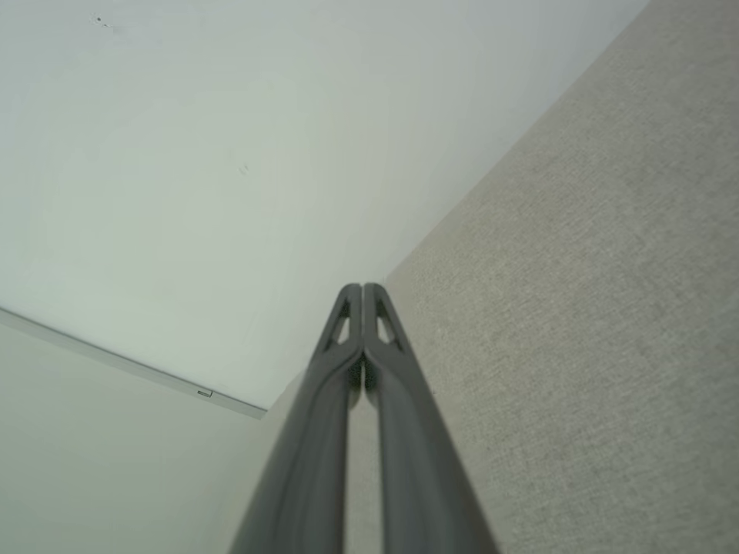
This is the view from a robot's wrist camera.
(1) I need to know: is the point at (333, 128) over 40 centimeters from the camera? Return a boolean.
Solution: true
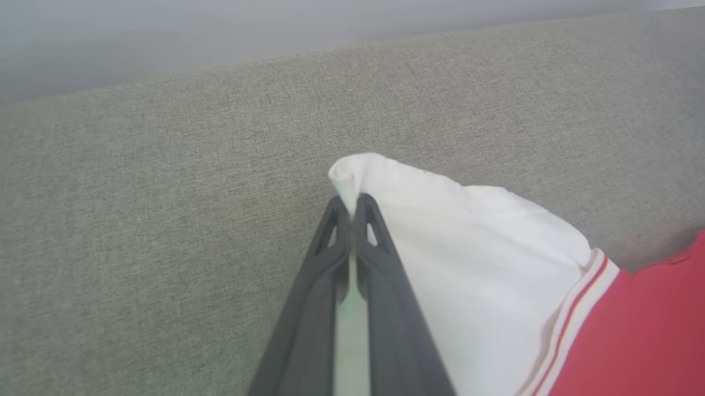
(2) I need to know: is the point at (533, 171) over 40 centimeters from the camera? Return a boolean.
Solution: false
